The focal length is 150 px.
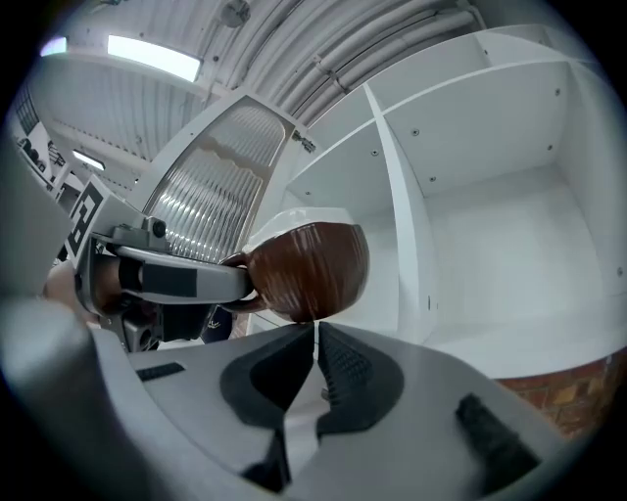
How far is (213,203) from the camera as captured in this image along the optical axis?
26.4 cm

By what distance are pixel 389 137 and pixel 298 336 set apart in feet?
0.783

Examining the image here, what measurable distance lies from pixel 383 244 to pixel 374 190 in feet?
0.474

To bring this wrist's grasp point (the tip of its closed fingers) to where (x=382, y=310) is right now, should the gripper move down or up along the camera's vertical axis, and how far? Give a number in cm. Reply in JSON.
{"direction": "down", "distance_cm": 9.6}

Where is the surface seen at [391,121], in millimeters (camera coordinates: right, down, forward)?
(127, -211, 184)

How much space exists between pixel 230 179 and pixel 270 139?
211 millimetres

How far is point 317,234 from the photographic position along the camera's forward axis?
0.095 m

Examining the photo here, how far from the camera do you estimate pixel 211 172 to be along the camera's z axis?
26.6cm

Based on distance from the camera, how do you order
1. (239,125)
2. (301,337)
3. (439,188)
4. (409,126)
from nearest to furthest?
(301,337), (409,126), (439,188), (239,125)

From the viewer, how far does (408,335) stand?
3.21 inches

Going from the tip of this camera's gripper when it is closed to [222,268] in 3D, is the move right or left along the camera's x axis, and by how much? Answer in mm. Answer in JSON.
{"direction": "left", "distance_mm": 57}

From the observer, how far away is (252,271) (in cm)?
9.2

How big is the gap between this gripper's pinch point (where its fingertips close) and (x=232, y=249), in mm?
237

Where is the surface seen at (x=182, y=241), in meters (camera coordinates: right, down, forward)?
(-0.240, -0.014, 0.216)

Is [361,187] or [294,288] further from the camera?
[361,187]

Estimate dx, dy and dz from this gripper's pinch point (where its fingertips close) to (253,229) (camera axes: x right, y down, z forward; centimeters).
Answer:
(-12.8, -9.6, 20.2)

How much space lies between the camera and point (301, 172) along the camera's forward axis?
337mm

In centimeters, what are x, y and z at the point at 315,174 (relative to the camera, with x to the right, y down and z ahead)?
(0.3, -17.8, 33.2)

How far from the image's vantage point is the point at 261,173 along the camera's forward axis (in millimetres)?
347

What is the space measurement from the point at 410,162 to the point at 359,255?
0.282 meters

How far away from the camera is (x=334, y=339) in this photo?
0.080 meters

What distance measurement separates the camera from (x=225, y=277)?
0.092 metres

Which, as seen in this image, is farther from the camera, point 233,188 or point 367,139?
point 233,188

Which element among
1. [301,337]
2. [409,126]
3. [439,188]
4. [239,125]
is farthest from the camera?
[239,125]

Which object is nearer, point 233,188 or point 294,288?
point 294,288

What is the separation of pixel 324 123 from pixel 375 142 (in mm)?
361

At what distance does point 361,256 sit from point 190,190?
337mm
